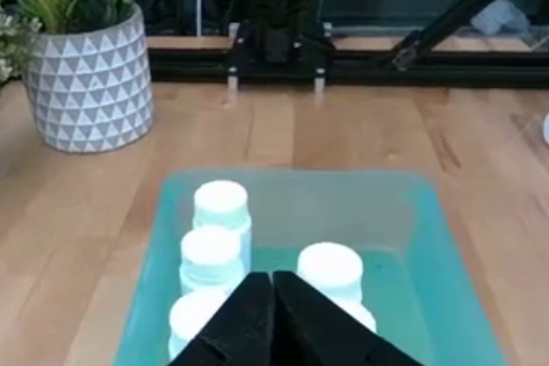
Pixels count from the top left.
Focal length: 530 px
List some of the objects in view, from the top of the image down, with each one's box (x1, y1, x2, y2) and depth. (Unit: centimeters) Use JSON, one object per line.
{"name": "white patterned plant pot", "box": [25, 8, 154, 154], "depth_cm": 51.7}
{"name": "white bottle", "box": [193, 180, 252, 271], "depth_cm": 35.2}
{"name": "white bottle", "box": [180, 225, 245, 296], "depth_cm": 31.7}
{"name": "white bottle", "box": [296, 242, 363, 302], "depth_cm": 30.0}

